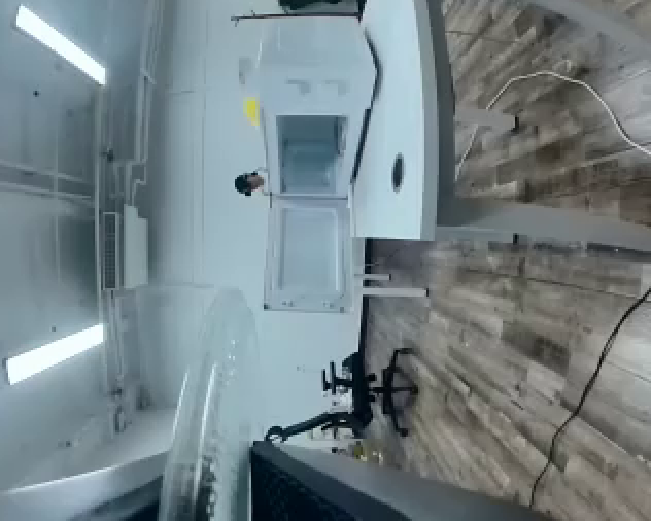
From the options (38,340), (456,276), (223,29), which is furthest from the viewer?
(223,29)

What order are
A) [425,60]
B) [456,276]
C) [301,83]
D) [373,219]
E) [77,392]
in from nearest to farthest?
[425,60] < [301,83] < [373,219] < [456,276] < [77,392]

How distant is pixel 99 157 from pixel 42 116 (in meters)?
0.77

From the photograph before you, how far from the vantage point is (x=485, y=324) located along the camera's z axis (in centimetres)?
144.3

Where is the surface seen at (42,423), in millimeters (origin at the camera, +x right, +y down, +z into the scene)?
(-2660, 1553, 1925)

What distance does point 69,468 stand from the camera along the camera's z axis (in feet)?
6.73

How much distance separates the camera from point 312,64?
1.920 ft

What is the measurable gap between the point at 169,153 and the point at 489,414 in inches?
157.70

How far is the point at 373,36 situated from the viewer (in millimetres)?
644

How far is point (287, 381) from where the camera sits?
345.7 cm

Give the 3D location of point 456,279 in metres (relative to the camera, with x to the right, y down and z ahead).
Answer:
(0.731, 0.092, 1.752)

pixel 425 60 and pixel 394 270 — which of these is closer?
pixel 425 60

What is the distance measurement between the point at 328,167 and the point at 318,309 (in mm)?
490

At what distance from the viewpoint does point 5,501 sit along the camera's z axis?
0.113 ft

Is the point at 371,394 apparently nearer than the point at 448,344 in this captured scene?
No

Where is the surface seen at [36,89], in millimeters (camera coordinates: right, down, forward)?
(-2734, -1874, 2095)

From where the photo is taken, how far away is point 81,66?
2044mm

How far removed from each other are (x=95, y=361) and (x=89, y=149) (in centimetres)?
262.1

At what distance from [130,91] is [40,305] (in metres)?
2.72

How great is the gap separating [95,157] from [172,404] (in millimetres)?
3400

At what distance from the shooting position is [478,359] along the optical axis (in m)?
1.45

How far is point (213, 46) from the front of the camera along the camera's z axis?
3.44 meters

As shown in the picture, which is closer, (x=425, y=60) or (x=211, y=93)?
(x=425, y=60)
